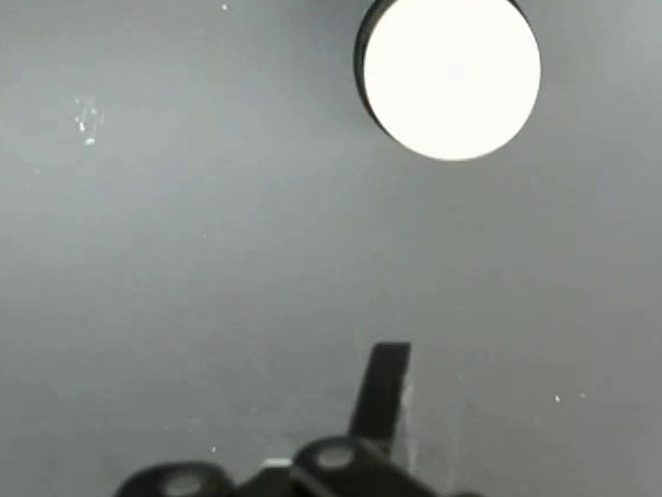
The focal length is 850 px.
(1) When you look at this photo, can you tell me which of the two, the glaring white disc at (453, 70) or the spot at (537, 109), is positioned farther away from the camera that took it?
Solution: the spot at (537, 109)
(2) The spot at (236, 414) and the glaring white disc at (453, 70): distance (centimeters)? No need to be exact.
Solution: 22cm
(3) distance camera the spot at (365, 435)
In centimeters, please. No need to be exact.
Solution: 12cm
